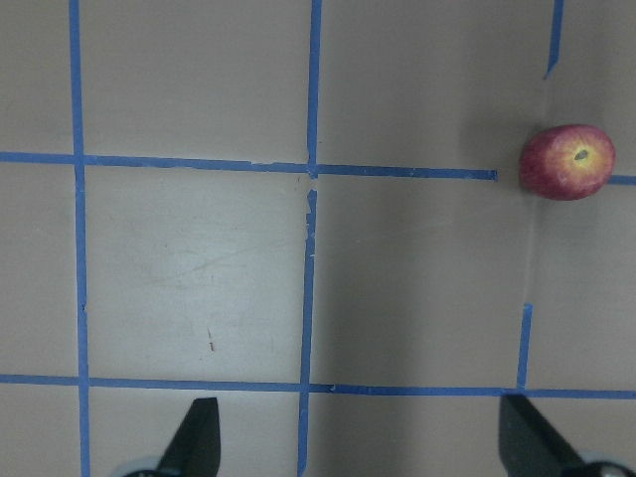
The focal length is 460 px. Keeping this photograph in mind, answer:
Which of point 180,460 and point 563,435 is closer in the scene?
point 180,460

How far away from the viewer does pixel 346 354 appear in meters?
0.503

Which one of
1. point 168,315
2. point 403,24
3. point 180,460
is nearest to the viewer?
point 180,460

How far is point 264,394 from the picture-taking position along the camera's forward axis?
0.506m

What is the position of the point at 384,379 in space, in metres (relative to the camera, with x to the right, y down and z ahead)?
(0.070, 0.153, 0.507)

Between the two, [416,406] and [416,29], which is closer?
[416,29]

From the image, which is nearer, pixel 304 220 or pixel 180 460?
pixel 180 460

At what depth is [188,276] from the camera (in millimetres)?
489

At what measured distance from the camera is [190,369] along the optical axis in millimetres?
501

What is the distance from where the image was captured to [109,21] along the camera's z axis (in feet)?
1.496

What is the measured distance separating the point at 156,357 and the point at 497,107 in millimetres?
446

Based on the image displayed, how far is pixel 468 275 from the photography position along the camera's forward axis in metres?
0.494

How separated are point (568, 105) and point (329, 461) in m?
0.461

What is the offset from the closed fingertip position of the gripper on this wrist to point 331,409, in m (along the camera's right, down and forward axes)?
(-0.001, 0.130, 0.350)

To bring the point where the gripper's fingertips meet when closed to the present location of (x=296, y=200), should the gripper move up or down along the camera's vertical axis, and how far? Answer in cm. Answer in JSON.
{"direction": "up", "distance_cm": 9.9}

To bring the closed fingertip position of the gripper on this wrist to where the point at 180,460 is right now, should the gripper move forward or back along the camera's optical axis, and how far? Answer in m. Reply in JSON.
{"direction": "back", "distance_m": 0.049}

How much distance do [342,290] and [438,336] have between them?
0.384 ft

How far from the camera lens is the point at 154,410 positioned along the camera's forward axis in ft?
1.661

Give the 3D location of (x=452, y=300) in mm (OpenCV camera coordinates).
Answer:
(142, 65, 497)

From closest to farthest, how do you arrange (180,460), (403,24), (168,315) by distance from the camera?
(180,460), (403,24), (168,315)

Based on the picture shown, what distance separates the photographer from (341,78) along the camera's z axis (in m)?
0.467

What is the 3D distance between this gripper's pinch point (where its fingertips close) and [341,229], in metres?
0.333

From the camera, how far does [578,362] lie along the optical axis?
50.9cm

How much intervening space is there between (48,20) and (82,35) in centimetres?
3.7

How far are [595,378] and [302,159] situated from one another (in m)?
0.404

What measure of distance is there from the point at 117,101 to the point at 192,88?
7.7cm

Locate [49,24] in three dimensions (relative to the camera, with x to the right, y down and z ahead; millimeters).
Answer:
(-269, -215, 455)
